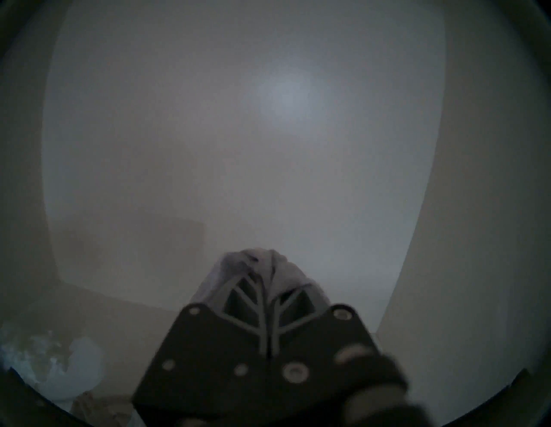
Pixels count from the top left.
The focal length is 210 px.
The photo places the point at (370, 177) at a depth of 0.423 m.
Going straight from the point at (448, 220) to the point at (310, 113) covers 0.335 m.
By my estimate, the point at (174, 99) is 0.390 m from the camera.
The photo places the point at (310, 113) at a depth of 0.393 m.
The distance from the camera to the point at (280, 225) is 0.454 m.
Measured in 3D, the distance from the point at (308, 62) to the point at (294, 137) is 0.144 m.
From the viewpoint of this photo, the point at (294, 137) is 0.407 m away.
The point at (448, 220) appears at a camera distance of 0.358 m.
